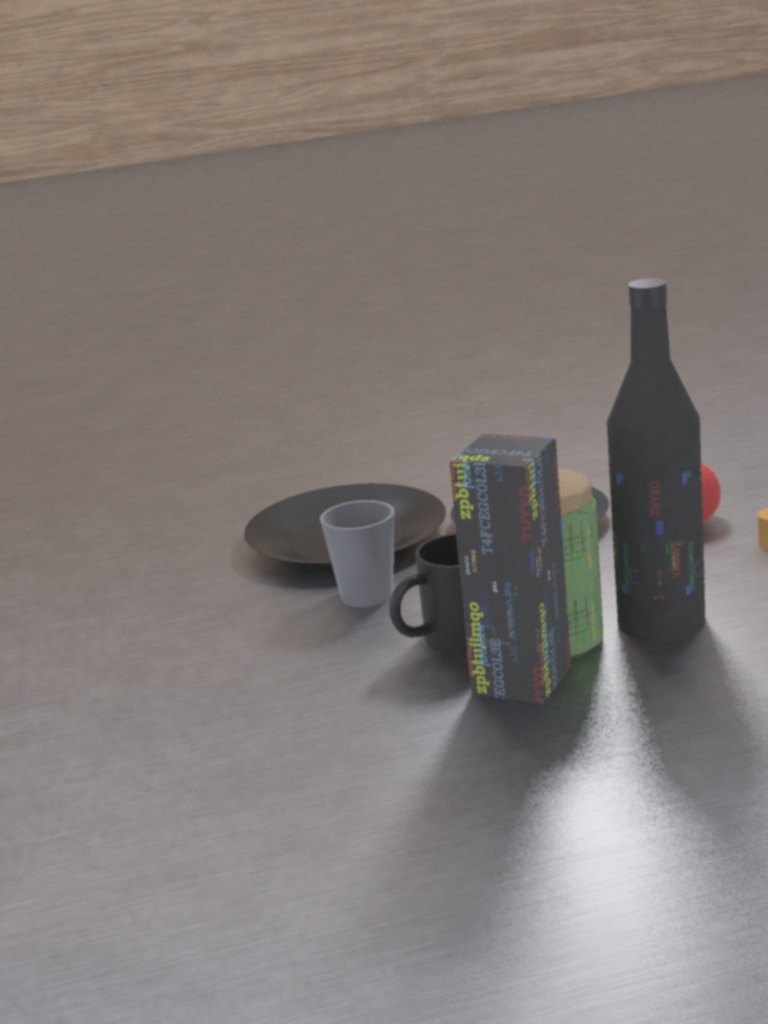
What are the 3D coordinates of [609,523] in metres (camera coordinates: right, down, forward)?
(0.229, 0.012, 1.494)

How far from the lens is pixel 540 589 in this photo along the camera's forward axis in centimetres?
114.4

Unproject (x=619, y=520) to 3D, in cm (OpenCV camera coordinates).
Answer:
(19.7, 0.7, 122.8)

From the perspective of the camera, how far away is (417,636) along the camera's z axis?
1.27 m

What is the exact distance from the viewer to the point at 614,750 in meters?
1.10

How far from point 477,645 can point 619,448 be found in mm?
199

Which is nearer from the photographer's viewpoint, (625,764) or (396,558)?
(625,764)

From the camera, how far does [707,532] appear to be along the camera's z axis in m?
1.45

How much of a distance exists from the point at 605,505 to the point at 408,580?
0.33m

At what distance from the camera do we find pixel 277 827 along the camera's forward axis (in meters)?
1.05

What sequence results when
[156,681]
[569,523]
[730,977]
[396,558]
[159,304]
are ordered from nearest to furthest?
[730,977], [569,523], [156,681], [396,558], [159,304]

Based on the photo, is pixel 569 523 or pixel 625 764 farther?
pixel 569 523

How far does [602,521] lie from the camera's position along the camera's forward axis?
150.1cm

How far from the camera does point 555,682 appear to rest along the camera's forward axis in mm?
1192

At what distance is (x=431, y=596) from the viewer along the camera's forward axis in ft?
4.12

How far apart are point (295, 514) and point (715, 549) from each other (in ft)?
1.47

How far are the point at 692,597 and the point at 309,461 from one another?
0.65 metres
